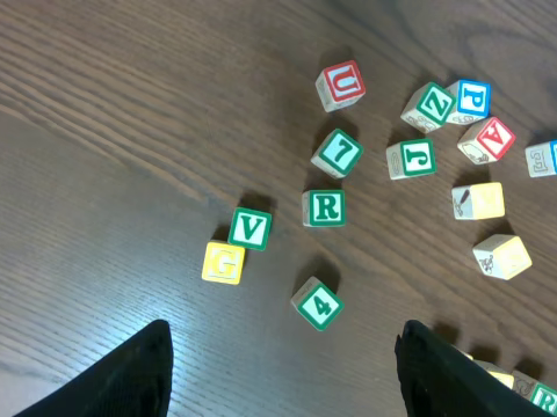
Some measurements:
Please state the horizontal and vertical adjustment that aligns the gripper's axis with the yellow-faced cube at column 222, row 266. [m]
Left 0.047 m, down 0.101 m
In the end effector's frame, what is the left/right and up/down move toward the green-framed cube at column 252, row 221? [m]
Left 0.024 m, down 0.071 m
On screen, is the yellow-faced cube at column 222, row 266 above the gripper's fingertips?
Yes
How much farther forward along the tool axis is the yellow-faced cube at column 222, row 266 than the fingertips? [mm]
178 mm
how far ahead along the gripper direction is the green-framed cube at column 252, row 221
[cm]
19.7 cm
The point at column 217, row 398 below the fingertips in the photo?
Yes
